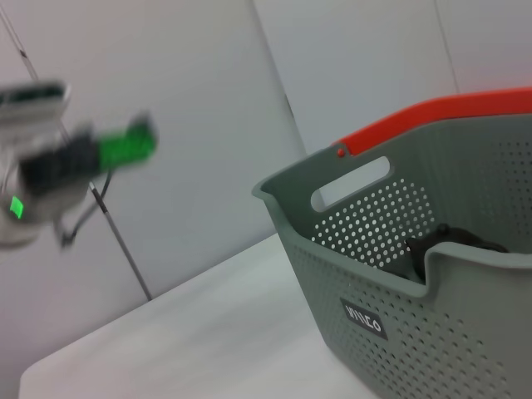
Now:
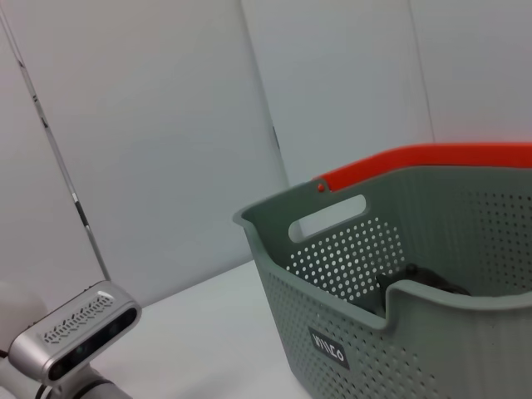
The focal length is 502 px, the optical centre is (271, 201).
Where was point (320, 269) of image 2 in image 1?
[346, 237]
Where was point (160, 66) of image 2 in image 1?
[163, 41]
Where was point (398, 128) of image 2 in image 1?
[418, 82]
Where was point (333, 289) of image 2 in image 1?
[362, 257]
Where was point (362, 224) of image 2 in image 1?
[387, 187]
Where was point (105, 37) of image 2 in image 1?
[105, 17]
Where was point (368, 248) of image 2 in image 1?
[395, 211]
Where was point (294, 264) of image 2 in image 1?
[319, 234]
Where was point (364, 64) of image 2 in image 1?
[377, 17]
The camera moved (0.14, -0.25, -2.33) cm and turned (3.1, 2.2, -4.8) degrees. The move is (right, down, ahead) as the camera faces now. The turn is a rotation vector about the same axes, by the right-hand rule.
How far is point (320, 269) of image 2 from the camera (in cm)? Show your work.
Match in image 1: (346, 237)
Lens distortion: small
Without the rotation = (346, 237) rotated by (-3.1, -2.2, 4.8) degrees = (322, 270)
Disparity in x = 322 - 320 = 2 px, too small to triangulate
Estimated depth ~ 61.5 cm
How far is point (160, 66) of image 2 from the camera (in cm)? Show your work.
Match in image 1: (163, 41)
Lens distortion: small
Without the rotation = (163, 41) rotated by (-3.1, -2.2, 4.8) degrees = (157, 60)
Disparity in y = 60 - 66 = -6 px, too small to triangulate
Estimated depth ~ 86.6 cm
